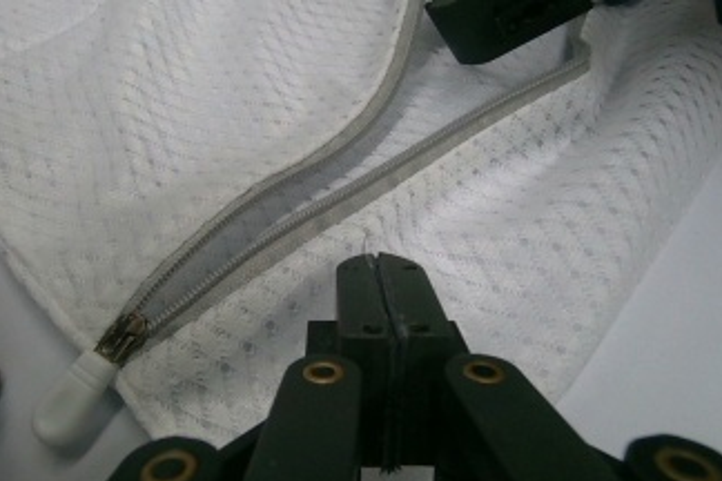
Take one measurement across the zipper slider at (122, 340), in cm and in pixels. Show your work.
True size ≈ 1.1 cm
Edges: (106, 356), (144, 319)
Apparent size = √((144 − 106)² + (356 − 319)²) = 53 px
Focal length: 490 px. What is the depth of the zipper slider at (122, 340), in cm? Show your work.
Distance from the camera = focal length × true size / apparent size = 490 × 1.1 / 53 = 10.2 cm
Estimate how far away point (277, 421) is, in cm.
6.3
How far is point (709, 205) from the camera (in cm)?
13.7
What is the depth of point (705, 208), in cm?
13.6
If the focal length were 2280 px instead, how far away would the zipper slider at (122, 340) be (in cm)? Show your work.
Distance from the camera = focal length × true size / apparent size = 2280 × 1.1 / 53 = 47.3 cm
